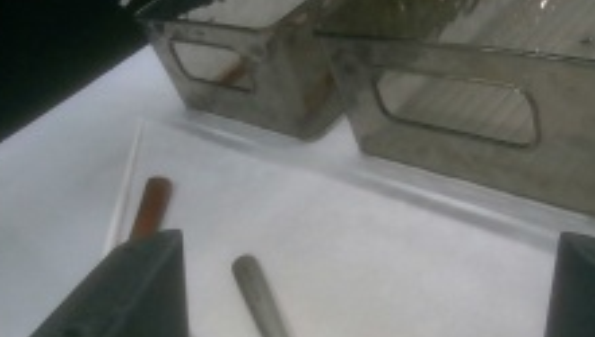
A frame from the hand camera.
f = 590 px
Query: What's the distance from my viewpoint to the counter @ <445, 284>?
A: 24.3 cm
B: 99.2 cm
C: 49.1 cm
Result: A
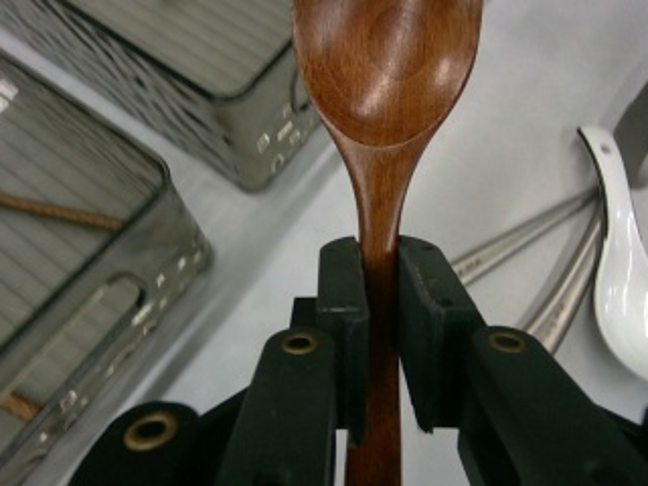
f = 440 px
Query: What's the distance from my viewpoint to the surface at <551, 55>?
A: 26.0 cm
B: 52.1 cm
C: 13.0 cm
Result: A
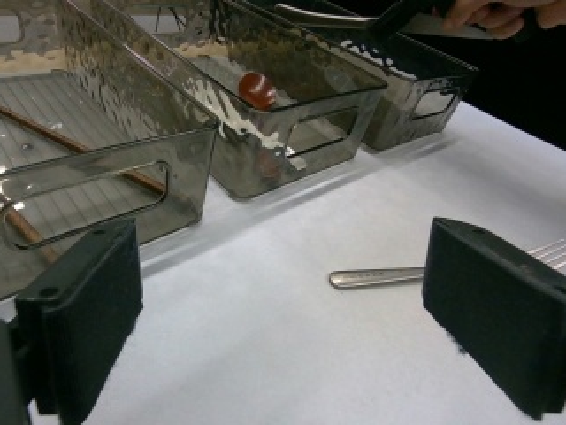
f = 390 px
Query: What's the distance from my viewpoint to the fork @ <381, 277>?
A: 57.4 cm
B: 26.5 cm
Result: B
